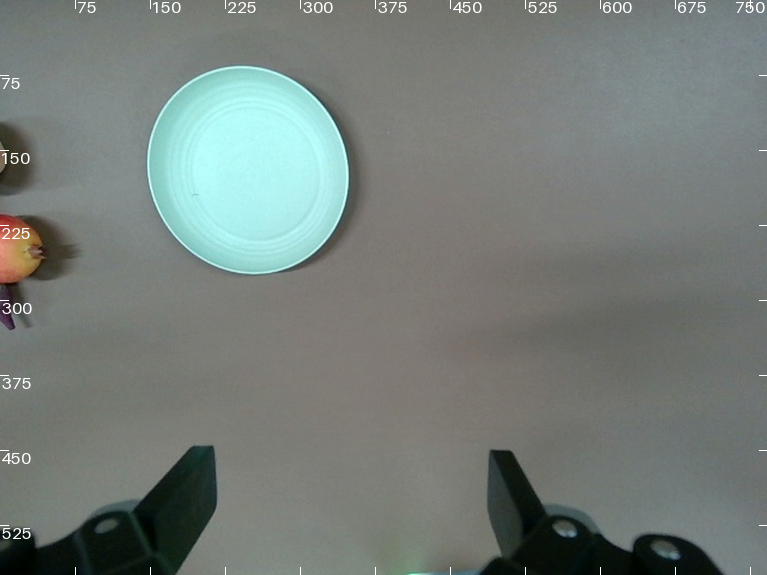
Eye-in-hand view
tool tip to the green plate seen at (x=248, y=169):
446 mm.
